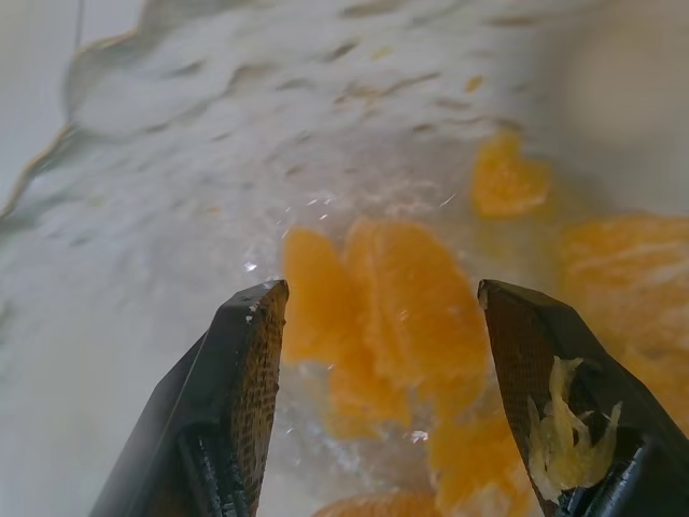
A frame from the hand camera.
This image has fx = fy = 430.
How far away does point x=586, y=112 sit from the point where this was shot? Use cm. Tell me briefly.
Answer:
Depth: 9.2cm.
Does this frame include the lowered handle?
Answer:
no
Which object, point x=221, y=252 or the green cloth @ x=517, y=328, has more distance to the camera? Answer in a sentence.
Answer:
This photo doesn't show any green cloth.
